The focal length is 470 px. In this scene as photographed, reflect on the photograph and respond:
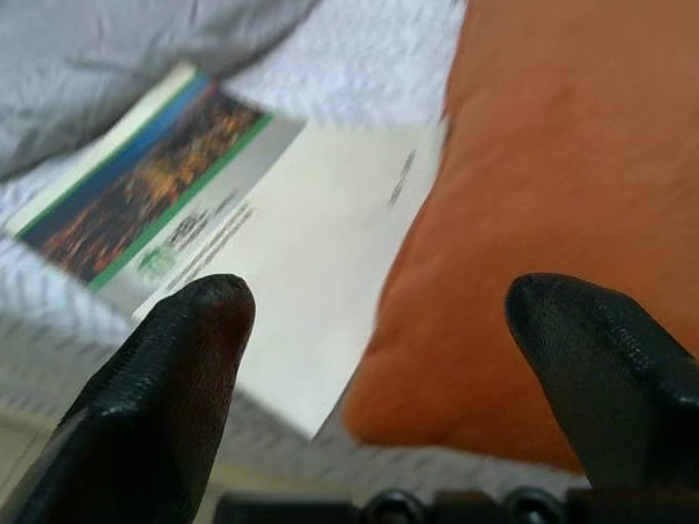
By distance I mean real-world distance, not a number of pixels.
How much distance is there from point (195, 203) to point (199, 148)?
0.057 meters

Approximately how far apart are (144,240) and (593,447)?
0.317 metres

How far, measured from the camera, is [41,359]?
0.351 m

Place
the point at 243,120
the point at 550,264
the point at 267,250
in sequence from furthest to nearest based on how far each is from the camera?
the point at 243,120 > the point at 267,250 > the point at 550,264

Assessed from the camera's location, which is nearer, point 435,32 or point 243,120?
point 243,120

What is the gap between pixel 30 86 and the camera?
0.366 m

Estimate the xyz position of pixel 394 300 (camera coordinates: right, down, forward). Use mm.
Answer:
(18, 16, 195)

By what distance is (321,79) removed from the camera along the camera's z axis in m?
0.440

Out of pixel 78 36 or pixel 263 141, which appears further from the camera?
pixel 78 36

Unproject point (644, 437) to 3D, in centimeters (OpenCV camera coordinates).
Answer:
(4.0, 2.4, 6.4)

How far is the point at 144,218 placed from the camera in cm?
34.0

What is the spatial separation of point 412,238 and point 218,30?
0.353m

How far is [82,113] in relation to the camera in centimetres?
37.5

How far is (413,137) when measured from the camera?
30.9 cm

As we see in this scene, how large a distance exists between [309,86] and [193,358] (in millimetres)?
405

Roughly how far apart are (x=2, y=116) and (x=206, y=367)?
0.393 meters

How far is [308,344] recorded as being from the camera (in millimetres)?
272

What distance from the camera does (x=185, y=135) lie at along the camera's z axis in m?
0.384

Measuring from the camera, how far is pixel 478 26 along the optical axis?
1.065 feet

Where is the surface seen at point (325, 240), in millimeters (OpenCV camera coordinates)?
(-16, -15, 315)

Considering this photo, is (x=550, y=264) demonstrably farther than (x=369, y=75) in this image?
No

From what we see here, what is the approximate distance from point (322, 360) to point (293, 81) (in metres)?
0.288

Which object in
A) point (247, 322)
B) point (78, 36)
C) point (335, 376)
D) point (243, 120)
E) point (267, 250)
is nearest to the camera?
point (247, 322)
